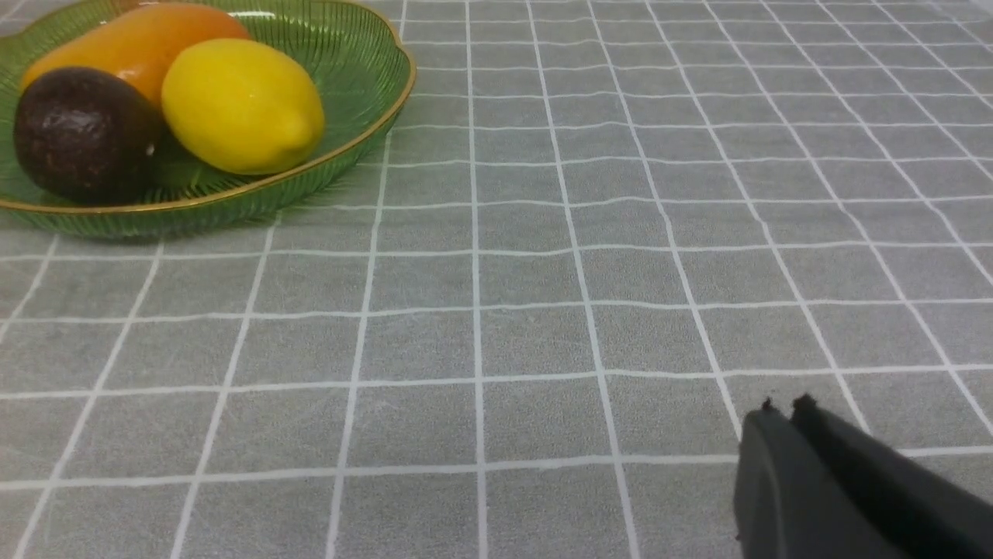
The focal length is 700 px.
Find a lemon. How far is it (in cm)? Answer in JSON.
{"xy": [243, 111], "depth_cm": 32.7}
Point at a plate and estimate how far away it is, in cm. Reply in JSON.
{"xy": [336, 36], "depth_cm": 43.9}
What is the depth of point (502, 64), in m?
0.475
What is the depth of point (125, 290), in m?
0.309
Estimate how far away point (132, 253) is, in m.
0.327
